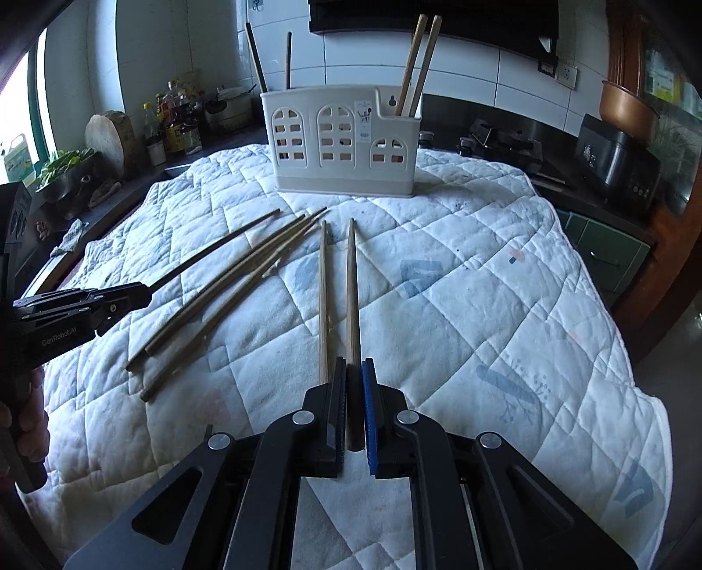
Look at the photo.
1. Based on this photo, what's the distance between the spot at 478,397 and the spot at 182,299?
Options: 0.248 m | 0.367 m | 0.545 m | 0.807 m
0.248 m
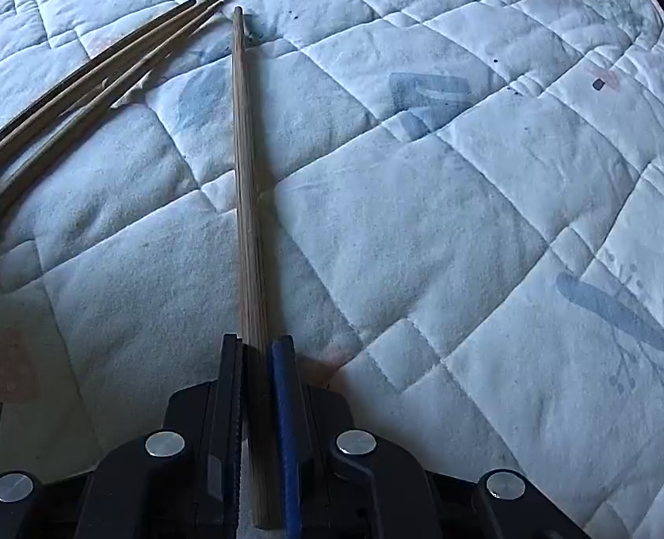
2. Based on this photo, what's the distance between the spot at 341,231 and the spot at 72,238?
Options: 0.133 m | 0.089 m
0.089 m
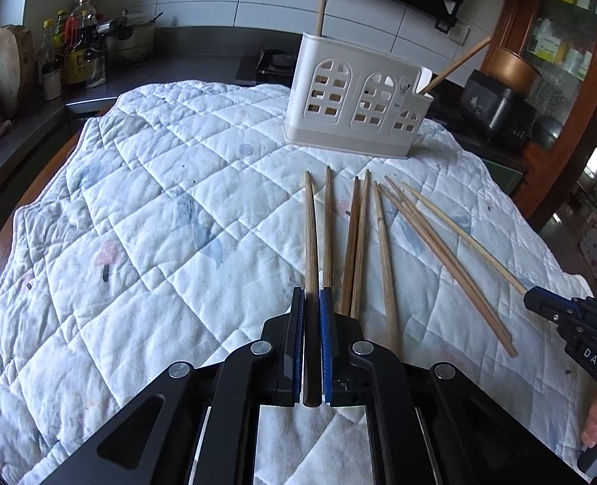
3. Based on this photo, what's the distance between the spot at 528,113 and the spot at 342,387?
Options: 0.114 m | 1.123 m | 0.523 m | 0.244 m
1.123 m
